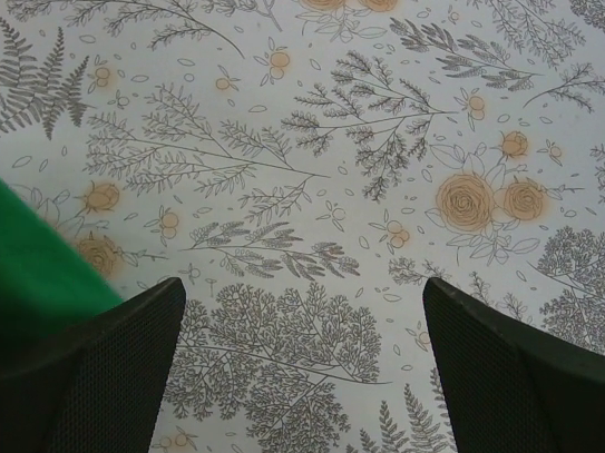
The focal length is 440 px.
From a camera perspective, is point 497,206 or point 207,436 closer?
point 207,436

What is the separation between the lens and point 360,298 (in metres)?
0.273

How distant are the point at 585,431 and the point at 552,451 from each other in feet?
0.038

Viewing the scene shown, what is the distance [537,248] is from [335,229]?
0.135 meters

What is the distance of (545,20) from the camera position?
1.040 ft

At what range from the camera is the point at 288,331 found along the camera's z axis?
0.266 metres

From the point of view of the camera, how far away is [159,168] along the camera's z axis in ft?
0.914

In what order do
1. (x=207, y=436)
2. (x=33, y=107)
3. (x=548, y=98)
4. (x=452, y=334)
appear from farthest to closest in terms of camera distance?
(x=548, y=98) → (x=33, y=107) → (x=207, y=436) → (x=452, y=334)

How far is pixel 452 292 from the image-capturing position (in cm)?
12.8

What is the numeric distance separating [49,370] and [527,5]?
372 millimetres

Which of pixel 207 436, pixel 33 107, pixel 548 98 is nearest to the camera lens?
pixel 207 436

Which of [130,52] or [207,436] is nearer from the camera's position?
[207,436]

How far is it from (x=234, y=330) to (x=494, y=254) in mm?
173

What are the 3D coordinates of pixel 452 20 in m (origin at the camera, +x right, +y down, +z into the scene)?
(0.108, -0.148, 0.312)

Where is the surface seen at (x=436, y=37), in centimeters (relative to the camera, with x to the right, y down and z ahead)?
(9.5, -13.4, 30.9)

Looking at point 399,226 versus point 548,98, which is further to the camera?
point 548,98

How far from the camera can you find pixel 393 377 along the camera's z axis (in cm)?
26.5

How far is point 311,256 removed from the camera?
0.903 feet

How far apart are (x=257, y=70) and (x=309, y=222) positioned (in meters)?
0.109

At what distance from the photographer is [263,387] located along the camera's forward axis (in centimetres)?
25.9

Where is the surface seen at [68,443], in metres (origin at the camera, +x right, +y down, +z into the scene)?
(-0.043, 0.040, 0.079)

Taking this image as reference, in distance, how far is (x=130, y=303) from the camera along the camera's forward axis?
0.118 meters

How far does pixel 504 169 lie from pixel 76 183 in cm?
27.9
